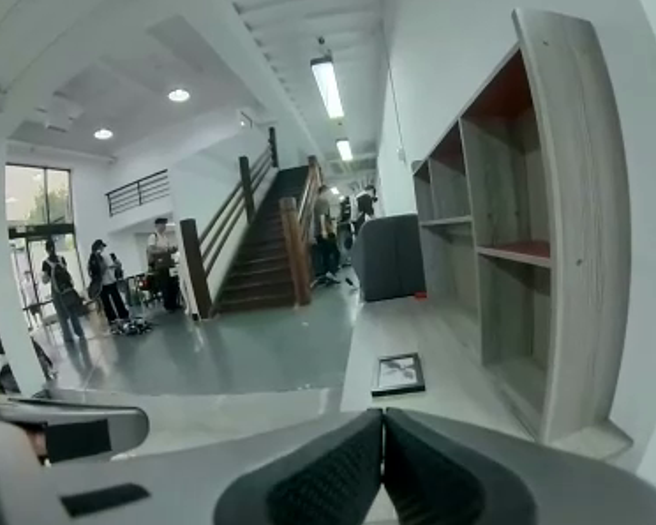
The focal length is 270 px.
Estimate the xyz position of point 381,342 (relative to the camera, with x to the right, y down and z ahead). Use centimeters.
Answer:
(15.7, 24.2, 76.3)

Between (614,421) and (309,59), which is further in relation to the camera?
(309,59)

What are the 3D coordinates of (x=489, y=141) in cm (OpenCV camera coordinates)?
(31.2, -25.2, 44.9)

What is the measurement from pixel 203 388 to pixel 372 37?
318.6 cm

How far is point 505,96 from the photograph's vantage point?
347 millimetres

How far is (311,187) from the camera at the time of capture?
3.80 meters

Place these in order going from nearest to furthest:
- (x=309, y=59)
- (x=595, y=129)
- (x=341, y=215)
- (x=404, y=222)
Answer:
1. (x=595, y=129)
2. (x=404, y=222)
3. (x=309, y=59)
4. (x=341, y=215)

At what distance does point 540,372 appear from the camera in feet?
1.35

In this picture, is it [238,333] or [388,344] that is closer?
[388,344]

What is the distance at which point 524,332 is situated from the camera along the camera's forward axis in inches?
18.81

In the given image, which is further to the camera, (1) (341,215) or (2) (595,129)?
(1) (341,215)

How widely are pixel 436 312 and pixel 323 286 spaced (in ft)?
9.36

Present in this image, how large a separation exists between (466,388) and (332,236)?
3.24 m

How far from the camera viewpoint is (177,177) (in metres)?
3.35

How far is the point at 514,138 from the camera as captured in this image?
0.44 meters

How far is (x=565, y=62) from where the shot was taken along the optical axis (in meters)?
0.20

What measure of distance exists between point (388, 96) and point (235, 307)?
300.6 cm

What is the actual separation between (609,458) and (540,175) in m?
0.50

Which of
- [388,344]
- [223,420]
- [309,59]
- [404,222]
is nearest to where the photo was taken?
[388,344]

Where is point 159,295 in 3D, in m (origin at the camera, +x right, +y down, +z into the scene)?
(-2.733, 0.482, 4.099)

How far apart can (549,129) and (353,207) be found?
3.44 meters

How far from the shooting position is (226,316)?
3422mm

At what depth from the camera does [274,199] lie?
400.9cm
